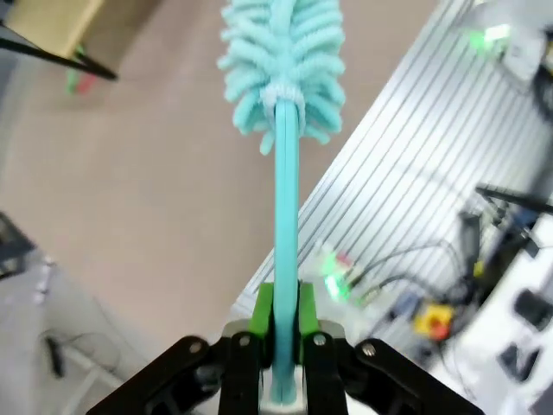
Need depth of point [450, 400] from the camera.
approx. 7.3cm
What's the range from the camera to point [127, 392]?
approx. 7.7cm
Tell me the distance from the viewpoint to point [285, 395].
approx. 11.9cm
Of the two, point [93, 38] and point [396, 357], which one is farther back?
point [93, 38]
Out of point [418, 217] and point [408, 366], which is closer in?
point [408, 366]
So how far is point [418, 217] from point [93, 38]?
approx. 77.5cm
